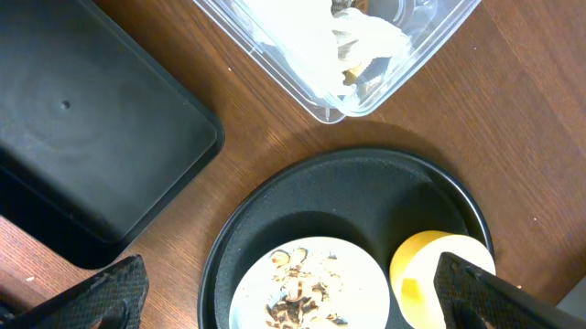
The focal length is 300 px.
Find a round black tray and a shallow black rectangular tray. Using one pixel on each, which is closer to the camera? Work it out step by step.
Round black tray: pixel (363, 196), depth ≈ 34.7 cm
Shallow black rectangular tray: pixel (113, 136), depth ≈ 29.2 cm
Compare the depths: 29.2 < 34.7
Closer to the camera: shallow black rectangular tray
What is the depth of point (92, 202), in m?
0.297
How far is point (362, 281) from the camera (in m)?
0.355
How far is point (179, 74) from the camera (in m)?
0.296
